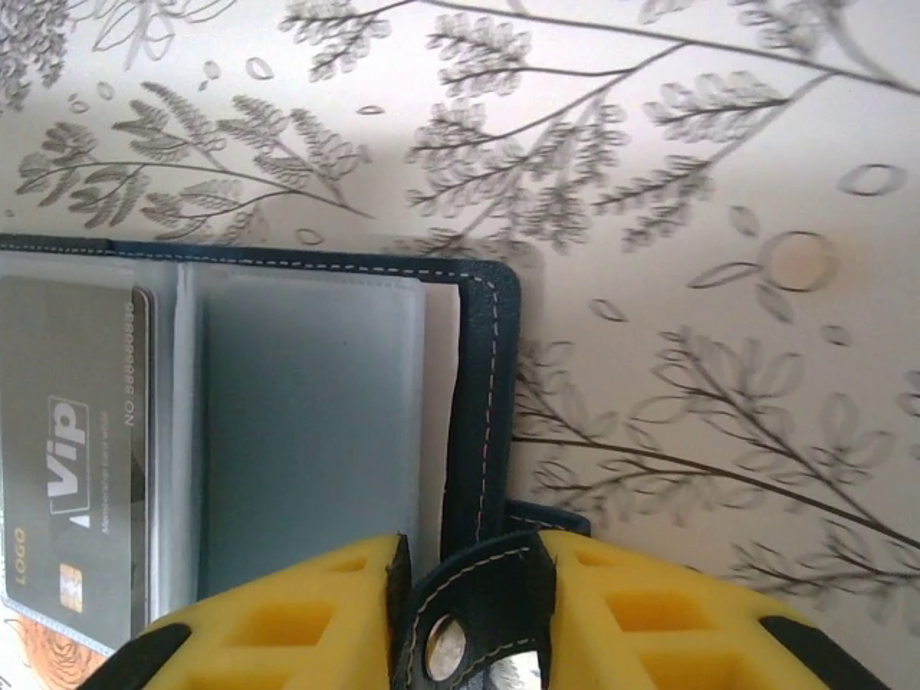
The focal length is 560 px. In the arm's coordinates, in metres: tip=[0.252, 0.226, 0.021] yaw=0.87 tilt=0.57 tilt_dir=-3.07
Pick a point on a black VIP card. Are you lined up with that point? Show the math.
Black VIP card: pixel (75, 341)
Where the gripper would land: (471, 558)
Offset right in the image ≈ -0.089 m
Offset up in the image ≈ 0.036 m
Image right, in the arm's axes = (cos(yaw), sin(yaw)) = (cos(0.87), sin(0.87)) = (0.645, 0.764)
Image up, in the arm's axes = (-sin(yaw), cos(yaw)) = (-0.764, 0.645)
Move = offset right * image right + offset up * image up = -0.089 * (0.645, 0.764) + 0.036 * (-0.764, 0.645) = (-0.085, -0.045) m
Target = tip + move = (0.252, 0.226) + (-0.085, -0.045) = (0.167, 0.181) m
Length of the move = sqrt((-0.085)^2 + (-0.045)^2) = 0.096 m
Lined up (within 0.02 m)? 0.096 >= 0.02, so no
